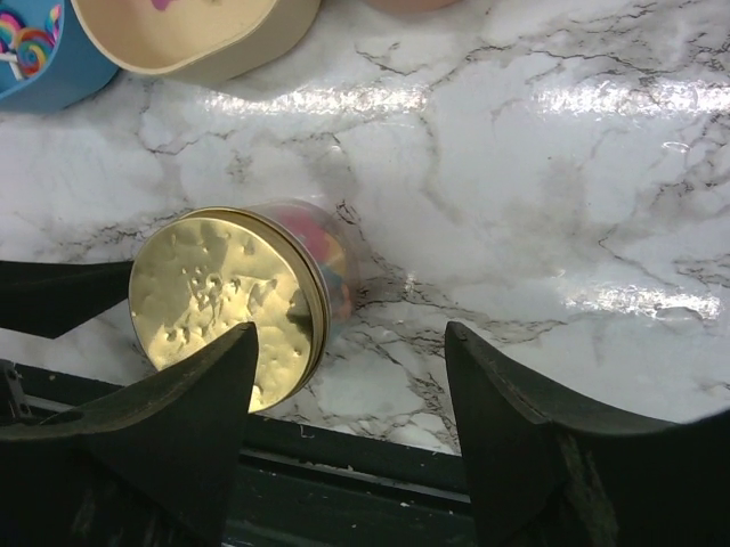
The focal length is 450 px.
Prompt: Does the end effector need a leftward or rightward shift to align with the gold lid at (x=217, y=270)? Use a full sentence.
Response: With respect to the fingers, the gold lid at (x=217, y=270) is located on the left.

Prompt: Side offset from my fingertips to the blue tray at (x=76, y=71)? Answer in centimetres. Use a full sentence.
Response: The sideways correction needed to align the end effector with the blue tray at (x=76, y=71) is 12.8 centimetres to the left.

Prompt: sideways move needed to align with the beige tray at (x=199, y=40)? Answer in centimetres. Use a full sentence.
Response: Lining my fingers up with the beige tray at (x=199, y=40) takes a sideways move of 7.4 centimetres to the left.

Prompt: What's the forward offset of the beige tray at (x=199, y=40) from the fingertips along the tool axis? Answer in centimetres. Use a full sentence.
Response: Looking down the gripper's axis, the fingertips are behind the beige tray at (x=199, y=40) by 14.4 centimetres.

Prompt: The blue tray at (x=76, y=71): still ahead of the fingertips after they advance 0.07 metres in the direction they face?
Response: Yes

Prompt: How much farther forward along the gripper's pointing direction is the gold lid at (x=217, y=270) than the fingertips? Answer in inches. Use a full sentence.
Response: The axial distance from the jaws to the gold lid at (x=217, y=270) is 1.2 inches.

